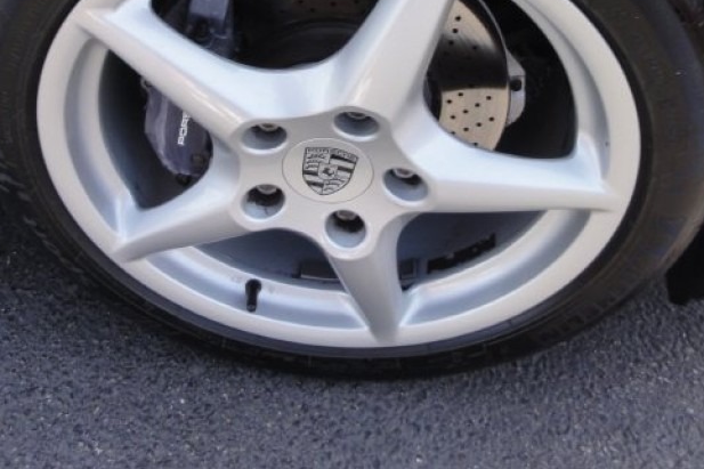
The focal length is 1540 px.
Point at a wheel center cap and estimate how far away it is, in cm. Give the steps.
Pixel: (328, 169)
Edge pixels: (284, 163), (372, 177)
Apparent size = sqrt((372 - 284)**2 + (177 - 163)**2) = 89 px
True size ~ 7.5 cm
Depth = focal length * true size / apparent size = 1540 * 7.5 / 89 = 129.8 cm
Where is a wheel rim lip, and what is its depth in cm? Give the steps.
Pixel: (322, 305)
Edge pixels: (37, 113), (634, 188)
Apparent size = sqrt((634 - 37)**2 + (188 - 113)**2) = 602 px
True size ~ 51.9 cm
Depth = focal length * true size / apparent size = 1540 * 51.9 / 602 = 132.8 cm
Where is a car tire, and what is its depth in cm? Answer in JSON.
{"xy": [353, 62], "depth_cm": 124.8}
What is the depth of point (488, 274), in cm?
138.1
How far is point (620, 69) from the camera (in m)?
1.209
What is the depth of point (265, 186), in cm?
133.8
